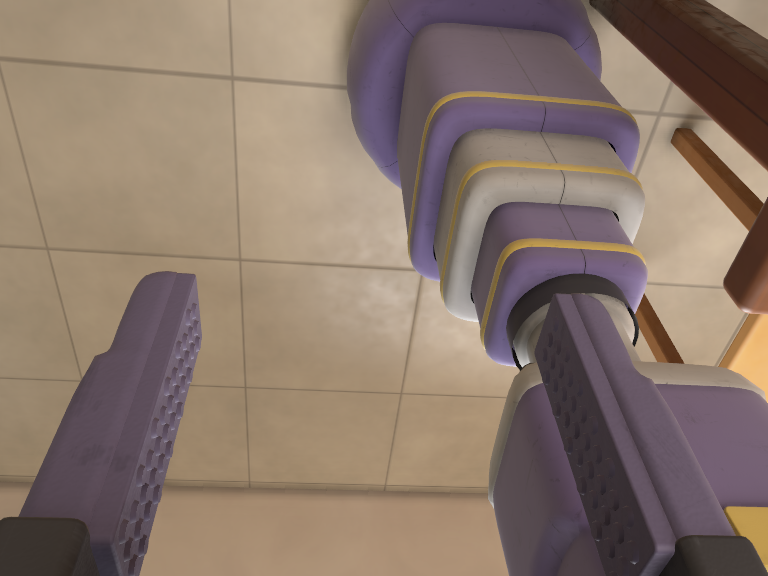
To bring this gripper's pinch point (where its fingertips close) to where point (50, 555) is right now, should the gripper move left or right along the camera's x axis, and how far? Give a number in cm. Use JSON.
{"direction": "left", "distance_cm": 3.6}

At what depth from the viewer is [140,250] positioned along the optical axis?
1442mm

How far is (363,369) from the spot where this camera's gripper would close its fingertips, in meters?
1.588

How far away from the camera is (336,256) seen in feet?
4.839

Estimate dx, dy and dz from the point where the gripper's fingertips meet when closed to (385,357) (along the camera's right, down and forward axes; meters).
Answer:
(0.006, 0.175, 1.550)

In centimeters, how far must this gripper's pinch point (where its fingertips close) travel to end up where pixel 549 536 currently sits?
32.3

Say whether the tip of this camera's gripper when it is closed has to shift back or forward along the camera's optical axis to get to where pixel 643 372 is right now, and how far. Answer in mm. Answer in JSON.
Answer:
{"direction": "forward", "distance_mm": 347}

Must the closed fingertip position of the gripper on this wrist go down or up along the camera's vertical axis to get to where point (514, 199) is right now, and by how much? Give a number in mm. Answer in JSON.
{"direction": "up", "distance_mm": 97}

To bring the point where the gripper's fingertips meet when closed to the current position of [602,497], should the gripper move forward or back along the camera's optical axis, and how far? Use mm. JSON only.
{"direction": "back", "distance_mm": 28}

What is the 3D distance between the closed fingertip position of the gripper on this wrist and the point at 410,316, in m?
1.469

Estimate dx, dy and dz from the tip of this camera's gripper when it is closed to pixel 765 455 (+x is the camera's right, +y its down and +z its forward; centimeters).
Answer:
(24.8, 10.3, 28.7)

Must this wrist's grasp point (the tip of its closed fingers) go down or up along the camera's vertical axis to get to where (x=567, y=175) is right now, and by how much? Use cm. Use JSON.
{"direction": "up", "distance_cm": 12.2}

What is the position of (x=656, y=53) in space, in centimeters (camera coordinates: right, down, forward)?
(37.7, -32.5, 89.5)

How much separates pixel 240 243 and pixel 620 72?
2.817 ft

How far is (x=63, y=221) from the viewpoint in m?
1.388

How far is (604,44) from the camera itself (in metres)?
1.202

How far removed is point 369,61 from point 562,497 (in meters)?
0.804

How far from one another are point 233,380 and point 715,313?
1.251m

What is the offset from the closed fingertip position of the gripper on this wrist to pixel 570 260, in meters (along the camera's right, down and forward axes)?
(0.176, -0.031, 0.472)

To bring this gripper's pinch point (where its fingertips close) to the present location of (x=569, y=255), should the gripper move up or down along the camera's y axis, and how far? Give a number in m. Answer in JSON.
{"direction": "up", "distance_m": 0.036}
